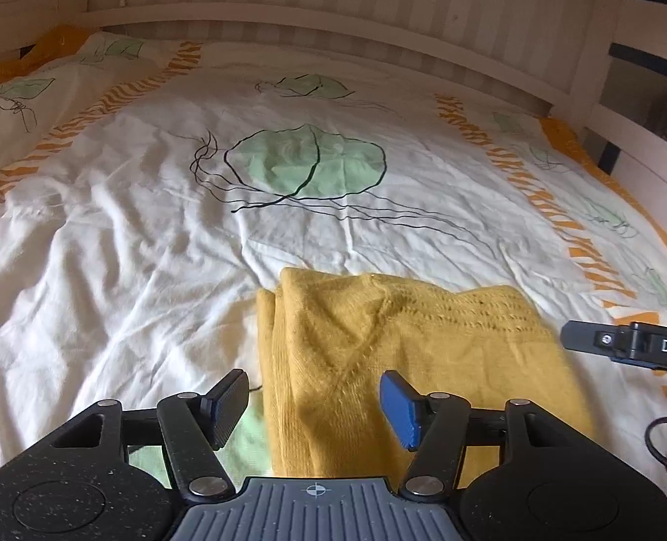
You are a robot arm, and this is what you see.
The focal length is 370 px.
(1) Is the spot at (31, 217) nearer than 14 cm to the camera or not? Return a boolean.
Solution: false
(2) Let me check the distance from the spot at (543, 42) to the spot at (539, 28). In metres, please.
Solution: 0.062 m
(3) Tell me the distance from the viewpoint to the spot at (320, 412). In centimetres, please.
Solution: 16.8 cm
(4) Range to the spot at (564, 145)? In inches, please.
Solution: 41.2 in
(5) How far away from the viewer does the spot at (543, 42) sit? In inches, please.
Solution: 41.5 in
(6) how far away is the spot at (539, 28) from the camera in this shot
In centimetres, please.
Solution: 102.1 cm
